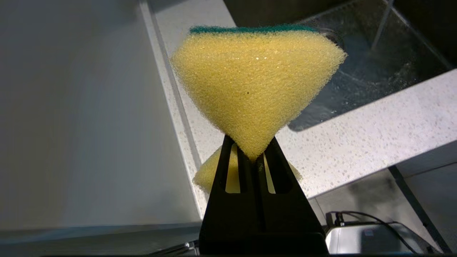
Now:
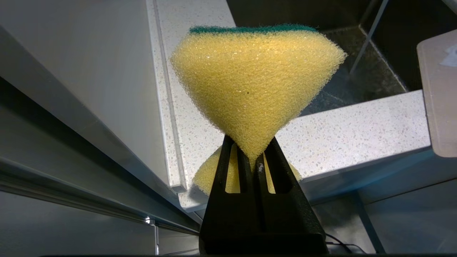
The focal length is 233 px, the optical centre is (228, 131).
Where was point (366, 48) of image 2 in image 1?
[388, 16]
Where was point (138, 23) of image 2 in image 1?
[144, 64]
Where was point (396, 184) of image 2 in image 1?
[438, 155]
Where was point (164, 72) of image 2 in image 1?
[178, 102]
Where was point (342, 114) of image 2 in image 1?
[365, 113]
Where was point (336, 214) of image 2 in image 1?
[375, 189]
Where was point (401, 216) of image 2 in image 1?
[448, 188]
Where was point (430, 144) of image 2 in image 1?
out of view
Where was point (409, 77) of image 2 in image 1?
[442, 42]
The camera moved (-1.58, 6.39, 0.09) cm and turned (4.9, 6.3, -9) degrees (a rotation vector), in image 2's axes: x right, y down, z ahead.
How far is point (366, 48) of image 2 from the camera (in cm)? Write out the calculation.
Match in image 1: (388, 16)
Lens distortion: small
Corrected for the turn = (388, 16) rotated by (-4.9, -6.3, 9) degrees = (361, 68)
Disparity in y = 68 - 48 = 20 px
Pixels from centre = 68 - 131 = -63 px
Depth = (focal length × move down - pixels from centre × move ahead) / disparity = (233 × 6.39 - (-63) × 0.09) / 20 = (1488.87 - (-5.67)) / 20 = 1494.54 / 20 = 74.7 cm
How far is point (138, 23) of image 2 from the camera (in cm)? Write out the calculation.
Match in image 1: (144, 64)
Lens distortion: small
Corrected for the turn = (144, 64) rotated by (-4.9, -6.3, 9) degrees = (127, 68)
Disparity in y = 68 - 23 = 45 px
Pixels from centre = 68 - 131 = -63 px
Depth = (focal length × move down - pixels from centre × move ahead) / disparity = (233 × 6.39 - (-63) × 0.09) / 45 = (1488.87 - (-5.67)) / 45 = 1494.54 / 45 = 33.2 cm
